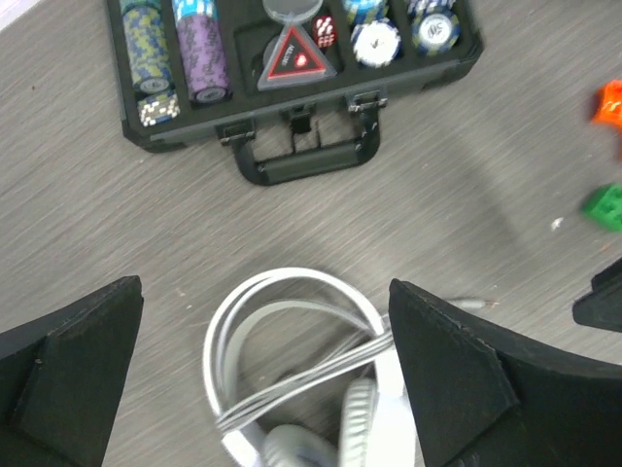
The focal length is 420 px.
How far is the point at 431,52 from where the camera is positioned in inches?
14.95

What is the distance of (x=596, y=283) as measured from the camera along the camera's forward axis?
11.46 inches

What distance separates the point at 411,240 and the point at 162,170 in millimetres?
263

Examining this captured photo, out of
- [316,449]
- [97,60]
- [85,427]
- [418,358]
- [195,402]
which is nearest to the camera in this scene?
[85,427]

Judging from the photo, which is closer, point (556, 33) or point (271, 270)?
point (271, 270)

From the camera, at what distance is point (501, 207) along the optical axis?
417 millimetres

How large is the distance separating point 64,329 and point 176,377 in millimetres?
362

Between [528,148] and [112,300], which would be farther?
[528,148]

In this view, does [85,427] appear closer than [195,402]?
Yes

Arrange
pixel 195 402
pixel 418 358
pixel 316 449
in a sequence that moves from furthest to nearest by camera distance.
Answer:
pixel 195 402 > pixel 316 449 > pixel 418 358

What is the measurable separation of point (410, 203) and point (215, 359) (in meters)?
0.24

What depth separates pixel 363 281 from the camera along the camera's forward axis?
416 mm

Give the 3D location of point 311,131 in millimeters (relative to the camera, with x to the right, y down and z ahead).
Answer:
(0, -98, 409)

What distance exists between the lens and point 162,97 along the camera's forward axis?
37.4cm

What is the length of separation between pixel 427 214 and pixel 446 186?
33 millimetres

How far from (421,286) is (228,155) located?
0.23 meters

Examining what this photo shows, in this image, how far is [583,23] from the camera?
42.5 cm

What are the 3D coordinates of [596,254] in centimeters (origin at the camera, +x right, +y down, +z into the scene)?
(26.2, 1.9, 41.1)

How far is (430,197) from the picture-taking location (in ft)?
1.38

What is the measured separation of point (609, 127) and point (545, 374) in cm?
44.2

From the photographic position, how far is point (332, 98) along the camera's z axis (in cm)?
38.1

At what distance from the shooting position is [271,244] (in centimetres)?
42.2

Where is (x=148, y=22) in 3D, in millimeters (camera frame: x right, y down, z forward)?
(-151, -195, 375)
